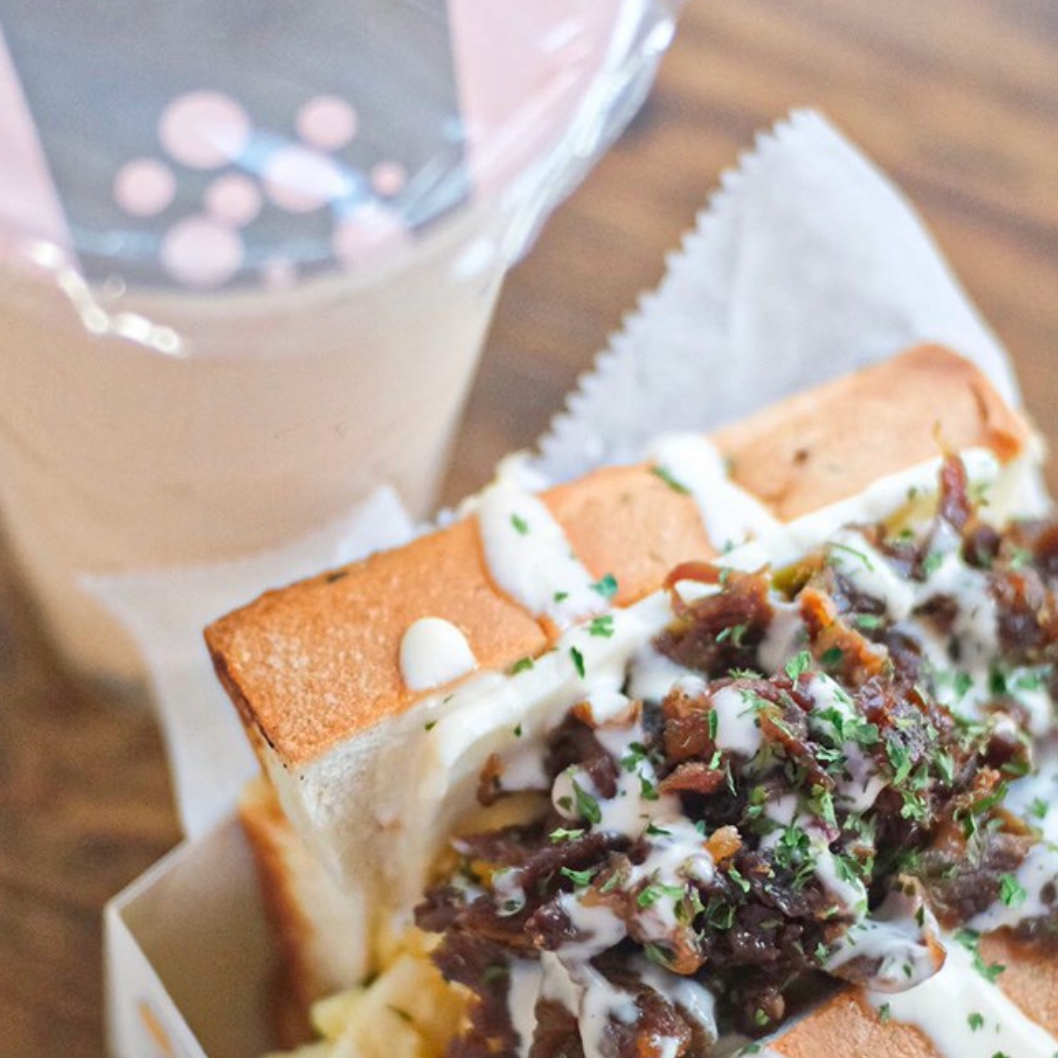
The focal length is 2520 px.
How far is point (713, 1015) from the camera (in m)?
0.296
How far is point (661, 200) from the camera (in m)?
0.383
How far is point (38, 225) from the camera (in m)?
0.255
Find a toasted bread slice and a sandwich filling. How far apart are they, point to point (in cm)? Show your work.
Toasted bread slice: at (368, 608), depth ≈ 30.5 cm
Sandwich filling: at (755, 829), depth ≈ 29.1 cm
Offset across the image ≈ 5.2 cm
Depth offset = 30.5 - 29.1 = 1.4 cm
Total distance = √(offset across the image² + depth offset²) = √(5.2² + 1.4²) = 5.4 cm
